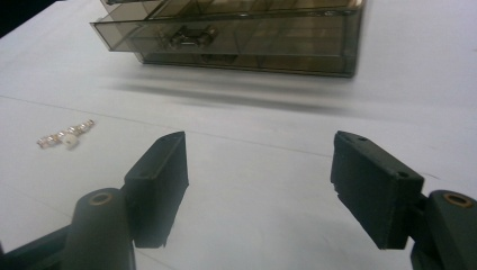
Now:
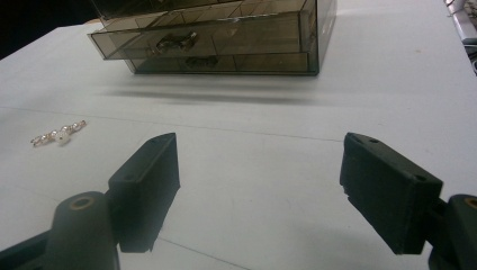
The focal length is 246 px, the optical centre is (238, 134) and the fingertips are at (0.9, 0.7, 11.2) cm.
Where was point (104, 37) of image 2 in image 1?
[108, 27]
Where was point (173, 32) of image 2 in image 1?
[188, 24]
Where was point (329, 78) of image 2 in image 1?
[366, 81]
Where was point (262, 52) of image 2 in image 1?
[292, 52]
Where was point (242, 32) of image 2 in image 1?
[270, 28]
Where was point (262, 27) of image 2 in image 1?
[295, 24]
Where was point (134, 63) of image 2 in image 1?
[143, 53]
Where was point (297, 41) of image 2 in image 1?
[336, 43]
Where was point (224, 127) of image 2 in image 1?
[246, 138]
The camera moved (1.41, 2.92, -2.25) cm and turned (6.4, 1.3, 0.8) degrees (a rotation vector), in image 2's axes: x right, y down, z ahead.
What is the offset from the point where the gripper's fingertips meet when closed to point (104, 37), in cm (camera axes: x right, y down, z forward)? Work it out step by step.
In image 1: (108, 27)
Lens distortion: small
Without the rotation = (108, 27) rotated by (-6.4, -1.3, -0.8) degrees = (105, 59)
Shift in y = 59 - 37 = 22 px
Pixels from centre = 59 - 134 = -75 px
Depth = (focal length * move down - pixels from centre * move ahead) / shift = (246 * 2.92 - (-75) * (-2.25)) / 22 = (718.32 - 168.75) / 22 = 549.57 / 22 = 25.0 cm
Right of the camera: about -13.8 cm
Down from the camera: about -10.0 cm
From the fingertips = (right, down, depth) - fingertips = (-13.8, -10.0, 25.0) - (0.9, 0.7, 11.2) = (-14.7, -10.7, 13.8) cm
If I closed now, would that point be between the fingertips? no
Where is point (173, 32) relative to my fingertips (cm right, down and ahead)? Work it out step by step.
In image 1: (188, 24)
Lens distortion: small
Without the rotation = (188, 24) rotated by (-6.4, -1.3, -0.8) degrees = (183, 56)
Shift in y = 56 - 32 = 24 px
Pixels from centre = 56 - 134 = -78 px
Depth = (focal length * move down - pixels from centre * move ahead) / shift = (246 * 2.92 - (-78) * (-2.25)) / 24 = (718.32 - 175.5) / 24 = 542.82 / 24 = 22.6 cm
Right of the camera = (x - centre x) * depth / focal length = (173 - 238) * 22.6 / 246 = -6.0 cm
Down from the camera = (y - centre y) * depth / focal length = (32 - 134) * 22.6 / 246 = -9.4 cm
From the fingertips = (right, down, depth) - fingertips = (-6.0, -9.4, 22.6) - (0.9, 0.7, 11.2) = (-6.9, -10.1, 11.4) cm
If I closed now, would that point be between the fingertips? no
